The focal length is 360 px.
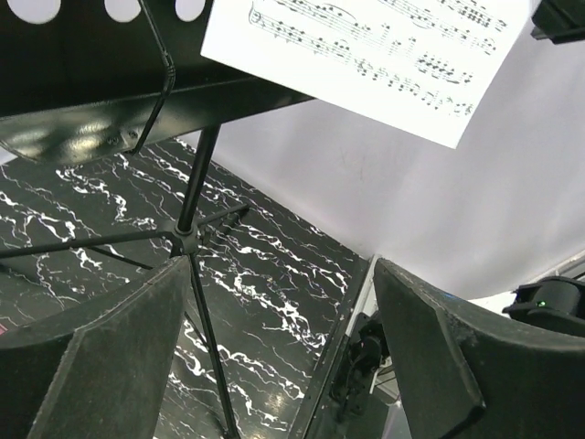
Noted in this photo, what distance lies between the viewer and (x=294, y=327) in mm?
694

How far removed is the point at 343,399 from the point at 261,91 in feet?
1.839

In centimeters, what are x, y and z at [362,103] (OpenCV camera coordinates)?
(5.1, -8.0, 24.0)

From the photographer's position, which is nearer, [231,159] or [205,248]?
[205,248]

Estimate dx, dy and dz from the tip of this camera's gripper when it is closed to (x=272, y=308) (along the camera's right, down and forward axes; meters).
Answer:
(-0.023, 0.151, 0.553)

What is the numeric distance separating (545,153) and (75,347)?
2.445 feet

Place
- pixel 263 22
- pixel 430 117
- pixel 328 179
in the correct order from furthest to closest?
pixel 328 179
pixel 430 117
pixel 263 22

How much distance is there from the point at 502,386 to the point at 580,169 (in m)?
0.726

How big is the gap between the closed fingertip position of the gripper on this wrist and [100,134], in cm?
14.2

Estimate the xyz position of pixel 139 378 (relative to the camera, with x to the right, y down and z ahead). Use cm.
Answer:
(-4.0, 4.3, 9.8)

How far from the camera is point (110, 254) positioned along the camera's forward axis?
25.07 inches

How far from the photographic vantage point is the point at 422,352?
9.7 centimetres

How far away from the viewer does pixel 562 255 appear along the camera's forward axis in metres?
0.713

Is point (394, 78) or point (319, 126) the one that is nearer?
point (394, 78)

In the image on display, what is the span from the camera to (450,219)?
764mm

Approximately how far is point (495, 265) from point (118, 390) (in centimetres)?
86.8

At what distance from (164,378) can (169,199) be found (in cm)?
69.1

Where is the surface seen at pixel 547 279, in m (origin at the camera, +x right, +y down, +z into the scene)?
(0.339, 0.074, 0.457)

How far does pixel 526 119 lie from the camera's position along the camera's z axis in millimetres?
591

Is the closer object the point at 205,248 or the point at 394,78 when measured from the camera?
the point at 394,78

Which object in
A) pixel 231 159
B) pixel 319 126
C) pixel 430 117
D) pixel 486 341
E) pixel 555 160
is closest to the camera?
pixel 486 341

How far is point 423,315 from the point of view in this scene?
0.096 m

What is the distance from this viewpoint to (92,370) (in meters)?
0.074

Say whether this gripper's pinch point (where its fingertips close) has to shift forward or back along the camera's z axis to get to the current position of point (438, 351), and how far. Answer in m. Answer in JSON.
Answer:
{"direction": "back", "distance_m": 0.062}

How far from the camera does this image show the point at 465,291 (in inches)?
34.14

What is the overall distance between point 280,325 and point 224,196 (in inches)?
12.87

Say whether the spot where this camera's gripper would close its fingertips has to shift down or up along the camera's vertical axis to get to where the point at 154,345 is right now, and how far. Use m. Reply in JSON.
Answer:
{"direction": "down", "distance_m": 0.020}
